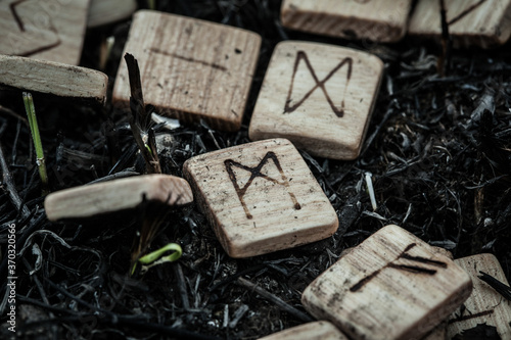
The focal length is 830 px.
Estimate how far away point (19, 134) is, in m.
0.20
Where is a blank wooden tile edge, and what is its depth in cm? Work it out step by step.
Position in the image: (117, 196)
Edge pixels: (44, 206), (189, 186)
Apparent size = √((189 - 44)² + (206 - 186)²) = 146 px
True size ≈ 2.7 cm
Depth = focal length · true size / apparent size = 830 · 2.7 / 146 = 15.3 cm
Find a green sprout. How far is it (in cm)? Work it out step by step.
Position in the image: (36, 140)
Edge pixels: (27, 92), (47, 193)
Apparent size = √((47 - 27)² + (193 - 92)²) = 103 px
True size ≈ 2.2 cm
Depth = focal length · true size / apparent size = 830 · 2.2 / 103 = 17.7 cm
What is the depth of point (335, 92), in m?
0.20
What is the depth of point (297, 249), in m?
0.18
